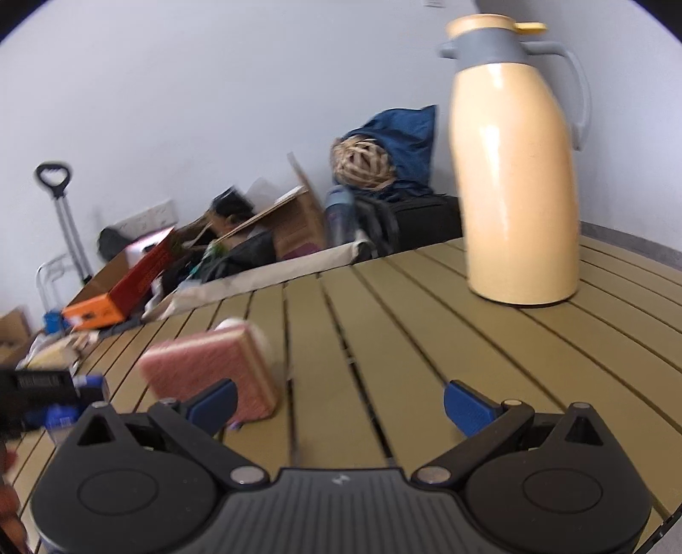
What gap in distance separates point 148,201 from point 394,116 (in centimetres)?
89.0

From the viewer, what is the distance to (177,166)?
3.013 feet

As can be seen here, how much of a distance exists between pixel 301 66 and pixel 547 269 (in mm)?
1057

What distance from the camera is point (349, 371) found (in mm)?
275

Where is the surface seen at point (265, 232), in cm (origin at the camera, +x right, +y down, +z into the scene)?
(-15.5, -15.0, 61.3)

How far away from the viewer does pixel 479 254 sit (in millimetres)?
314

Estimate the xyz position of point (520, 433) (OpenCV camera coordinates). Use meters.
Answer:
(0.050, 0.035, 0.074)

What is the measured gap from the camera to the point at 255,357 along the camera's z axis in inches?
8.55

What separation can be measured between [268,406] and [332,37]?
1.213 meters

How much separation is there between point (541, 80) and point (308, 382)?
379 mm

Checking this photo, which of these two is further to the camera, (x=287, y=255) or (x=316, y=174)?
(x=316, y=174)

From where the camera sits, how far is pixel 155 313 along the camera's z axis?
1.857 feet

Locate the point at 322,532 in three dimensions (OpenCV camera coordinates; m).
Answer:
(-0.003, 0.035, 0.041)

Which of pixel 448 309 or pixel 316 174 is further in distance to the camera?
pixel 316 174

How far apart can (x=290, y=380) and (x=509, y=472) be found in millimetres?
245

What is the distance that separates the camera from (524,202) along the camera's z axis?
250 millimetres

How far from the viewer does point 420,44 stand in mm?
887

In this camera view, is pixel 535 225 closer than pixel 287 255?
Yes

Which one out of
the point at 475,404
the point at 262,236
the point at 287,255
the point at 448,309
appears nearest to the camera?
the point at 475,404

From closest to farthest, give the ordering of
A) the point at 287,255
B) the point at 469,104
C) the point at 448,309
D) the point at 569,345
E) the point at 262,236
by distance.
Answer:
the point at 569,345, the point at 469,104, the point at 448,309, the point at 262,236, the point at 287,255

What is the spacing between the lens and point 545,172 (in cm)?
23.0

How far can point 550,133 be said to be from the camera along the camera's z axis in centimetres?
21.5

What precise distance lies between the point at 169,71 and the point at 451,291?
1192mm
